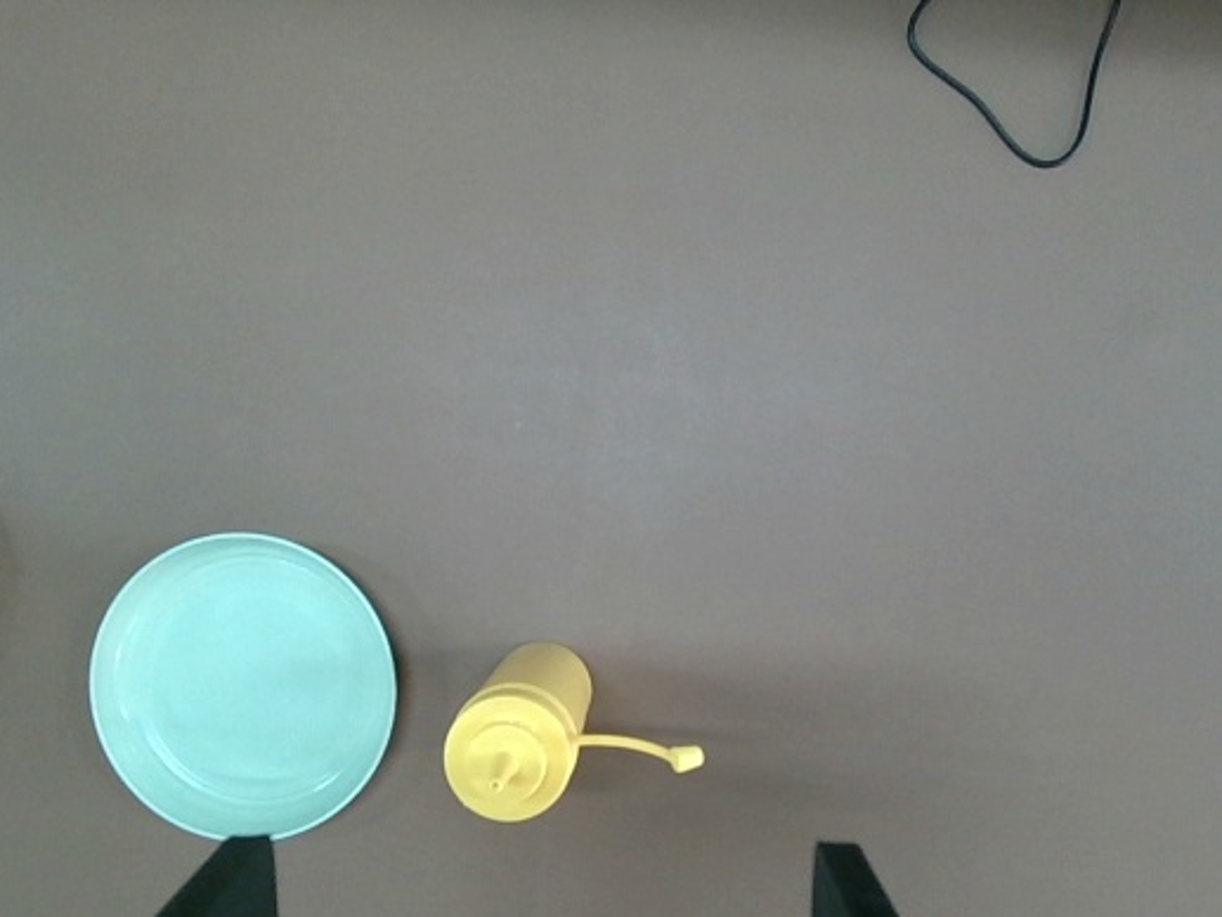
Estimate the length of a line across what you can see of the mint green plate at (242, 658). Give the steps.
Actual size ≈ 19.7 cm
Opposite edges: (91, 686), (395, 686)
Size in the image = 395 - 91 = 304 px
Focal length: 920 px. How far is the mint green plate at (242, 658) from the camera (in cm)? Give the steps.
Depth = focal length × actual size / size in the image = 920 × 19.7 / 304 = 59.6 cm
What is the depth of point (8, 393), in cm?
60.2
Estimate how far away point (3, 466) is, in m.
0.604
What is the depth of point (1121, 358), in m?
0.578
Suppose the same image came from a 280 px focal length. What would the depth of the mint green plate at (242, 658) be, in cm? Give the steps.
Depth = focal length × actual size / size in the image = 280 × 19.7 / 304 = 18.1 cm
